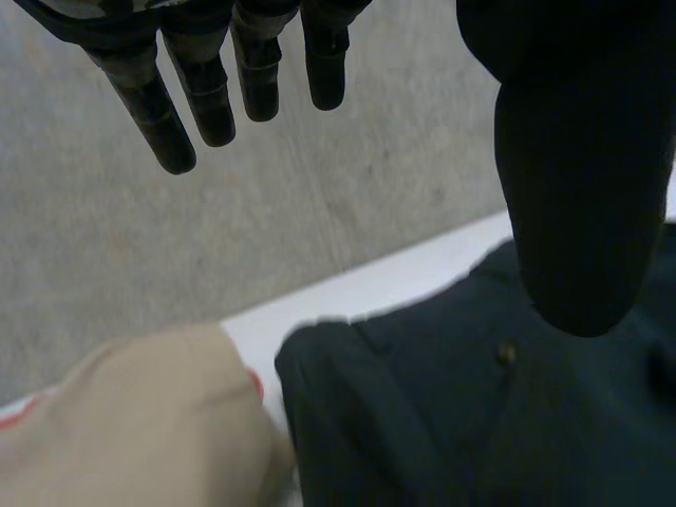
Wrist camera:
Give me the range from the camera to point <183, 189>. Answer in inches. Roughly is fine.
Looks like 24 in.

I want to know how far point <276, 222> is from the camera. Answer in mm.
Looks like 663 mm.

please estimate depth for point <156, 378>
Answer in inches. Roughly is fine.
Point <156, 378> sits about 11 in away.

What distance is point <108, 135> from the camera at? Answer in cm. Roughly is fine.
It's 57 cm away.

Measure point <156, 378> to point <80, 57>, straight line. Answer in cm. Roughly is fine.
Best guess: 49 cm.

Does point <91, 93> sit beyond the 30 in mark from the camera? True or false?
False.

